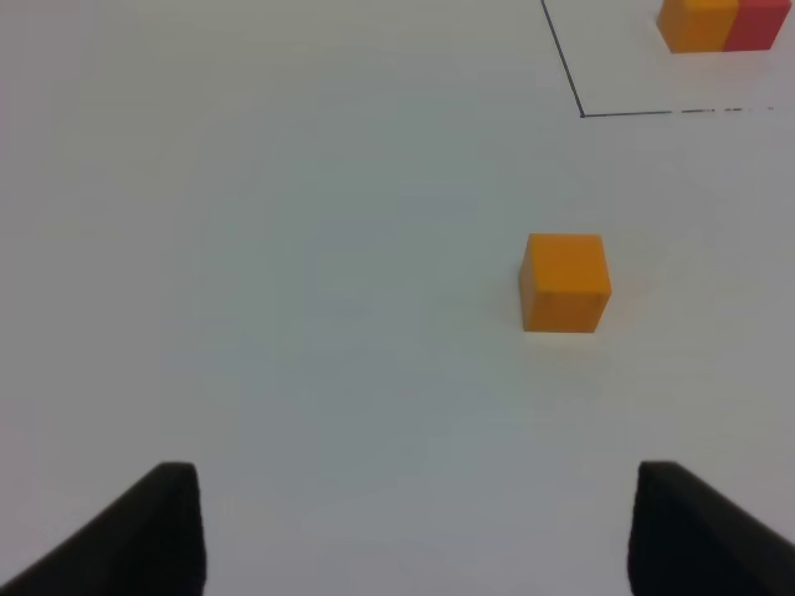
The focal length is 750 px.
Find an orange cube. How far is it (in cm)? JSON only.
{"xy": [564, 279], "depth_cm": 36.8}
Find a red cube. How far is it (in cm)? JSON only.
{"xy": [749, 25], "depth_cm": 54.9}
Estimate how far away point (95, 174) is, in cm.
46.1
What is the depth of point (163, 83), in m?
0.516
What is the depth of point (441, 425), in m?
0.359
